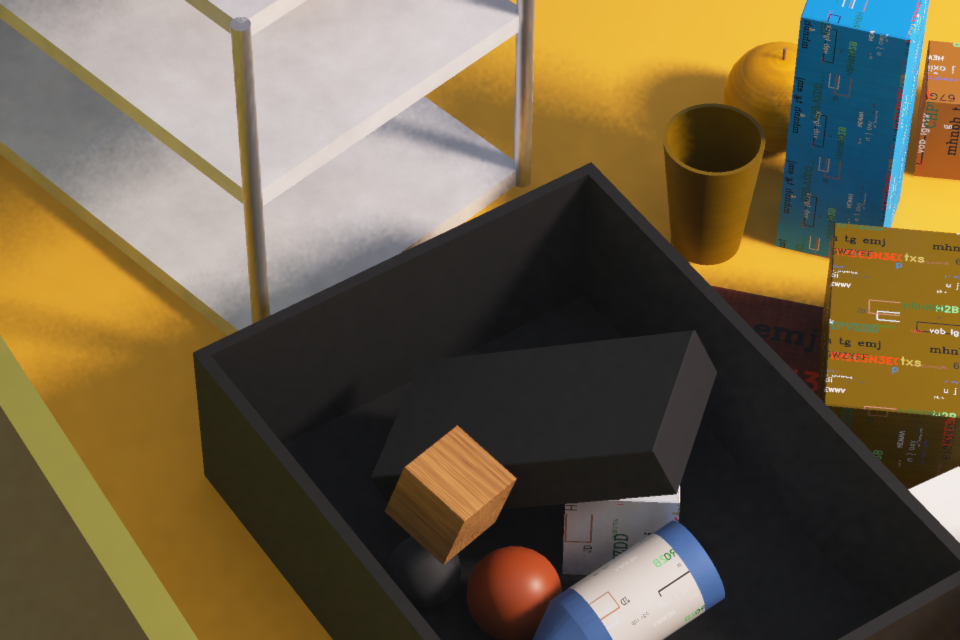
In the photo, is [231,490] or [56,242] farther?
[56,242]

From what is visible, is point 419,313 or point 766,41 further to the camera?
point 766,41

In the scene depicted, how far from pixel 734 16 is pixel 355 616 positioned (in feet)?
2.13

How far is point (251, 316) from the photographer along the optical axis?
207.0cm

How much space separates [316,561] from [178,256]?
319mm

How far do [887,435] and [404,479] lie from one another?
0.32 m

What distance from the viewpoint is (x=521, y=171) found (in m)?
2.21

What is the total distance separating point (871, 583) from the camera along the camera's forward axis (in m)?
1.96

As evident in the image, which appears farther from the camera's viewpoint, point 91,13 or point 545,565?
point 91,13

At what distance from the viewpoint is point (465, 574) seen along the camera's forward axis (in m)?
1.99

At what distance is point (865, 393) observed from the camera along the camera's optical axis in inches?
77.52

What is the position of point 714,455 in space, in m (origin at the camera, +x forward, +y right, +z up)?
(2.052, 0.152, -0.088)

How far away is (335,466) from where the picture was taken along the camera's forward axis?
6.709 feet

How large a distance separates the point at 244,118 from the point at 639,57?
46.4 cm

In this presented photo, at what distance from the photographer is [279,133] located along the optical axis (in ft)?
6.64

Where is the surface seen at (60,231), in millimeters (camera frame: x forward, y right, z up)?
(2188, -290, 61)

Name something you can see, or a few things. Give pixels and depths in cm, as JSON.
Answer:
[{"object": "cube", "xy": [450, 494], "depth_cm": 187.0}, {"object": "box", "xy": [849, 117], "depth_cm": 207.2}]

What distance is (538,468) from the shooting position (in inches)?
75.13
